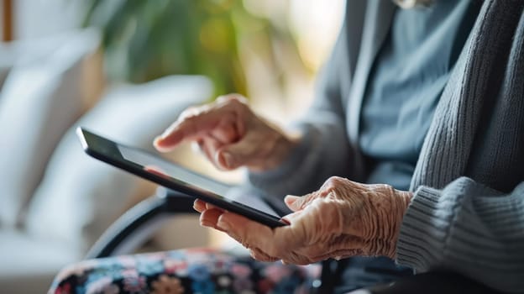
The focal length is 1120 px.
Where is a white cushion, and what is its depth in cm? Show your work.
Position in the image: (96, 181)
Edge pixels: (42, 234), (178, 76)
Size in pixels = sqrt((178 - 42)**2 + (234 - 76)**2) = 208 px
Actual size ~ 35.9 cm
Depth = focal length * actual size / size in pixels = 1120 * 35.9 / 208 = 193.3 cm
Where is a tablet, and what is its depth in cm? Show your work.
Position in the image: (175, 177)
Edge pixels: (76, 132), (285, 223)
Size in pixels = sqrt((285 - 76)**2 + (223 - 132)**2) = 228 px
Actual size ~ 22.3 cm
Depth = focal length * actual size / size in pixels = 1120 * 22.3 / 228 = 109.5 cm
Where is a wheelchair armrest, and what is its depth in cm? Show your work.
Position in the image: (140, 223)
Edge pixels: (86, 258), (184, 194)
Size in pixels = sqrt((184 - 86)**2 + (258 - 194)**2) = 117 px
Actual size ~ 14.7 cm
Depth = focal length * actual size / size in pixels = 1120 * 14.7 / 117 = 140.7 cm
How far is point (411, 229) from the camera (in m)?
1.015
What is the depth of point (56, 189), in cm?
194.2
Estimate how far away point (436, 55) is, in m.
1.240
